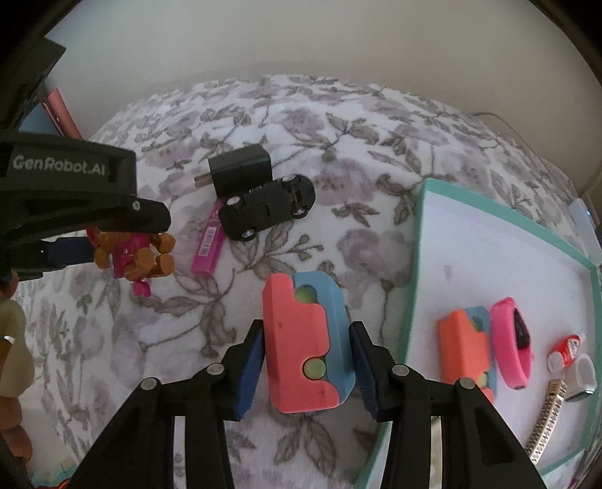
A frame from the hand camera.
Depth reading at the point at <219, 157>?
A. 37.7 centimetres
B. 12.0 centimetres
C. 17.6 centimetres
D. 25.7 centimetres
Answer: C
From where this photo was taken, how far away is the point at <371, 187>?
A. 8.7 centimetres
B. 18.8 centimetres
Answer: B
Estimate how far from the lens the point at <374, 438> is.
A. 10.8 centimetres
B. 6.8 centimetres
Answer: A
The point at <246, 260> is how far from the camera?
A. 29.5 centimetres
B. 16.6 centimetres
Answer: B
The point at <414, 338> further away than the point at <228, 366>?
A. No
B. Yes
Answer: B
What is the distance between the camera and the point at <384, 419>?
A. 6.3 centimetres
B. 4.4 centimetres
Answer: A
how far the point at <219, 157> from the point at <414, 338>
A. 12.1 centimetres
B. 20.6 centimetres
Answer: B
